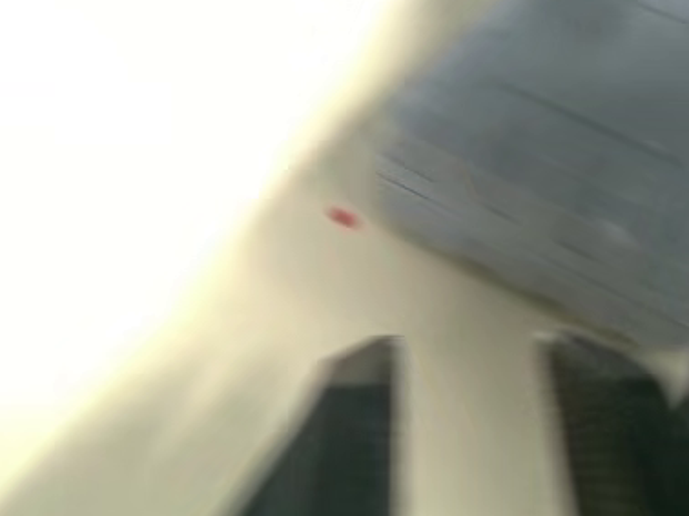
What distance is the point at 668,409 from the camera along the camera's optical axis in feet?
0.235

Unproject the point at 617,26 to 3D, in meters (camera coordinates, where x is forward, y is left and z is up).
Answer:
(0.230, -0.089, 0.076)

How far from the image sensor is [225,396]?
184mm

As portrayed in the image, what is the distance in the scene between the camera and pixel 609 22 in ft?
0.761

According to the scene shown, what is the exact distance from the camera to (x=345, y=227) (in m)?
0.220

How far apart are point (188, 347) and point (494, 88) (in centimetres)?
11.4

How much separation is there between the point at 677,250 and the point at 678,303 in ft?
0.044

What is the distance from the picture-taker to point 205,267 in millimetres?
211

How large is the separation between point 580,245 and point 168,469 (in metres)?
0.116

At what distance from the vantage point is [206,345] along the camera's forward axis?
0.195 metres

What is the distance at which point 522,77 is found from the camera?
21.3 centimetres

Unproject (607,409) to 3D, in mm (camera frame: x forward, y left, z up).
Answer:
(72, -27, -16)

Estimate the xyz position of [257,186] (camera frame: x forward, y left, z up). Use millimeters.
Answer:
(231, 27, 22)

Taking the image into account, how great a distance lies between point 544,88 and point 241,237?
0.327ft

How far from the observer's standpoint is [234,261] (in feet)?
0.697

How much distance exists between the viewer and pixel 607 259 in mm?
181

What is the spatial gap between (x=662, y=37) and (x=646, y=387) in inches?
7.42
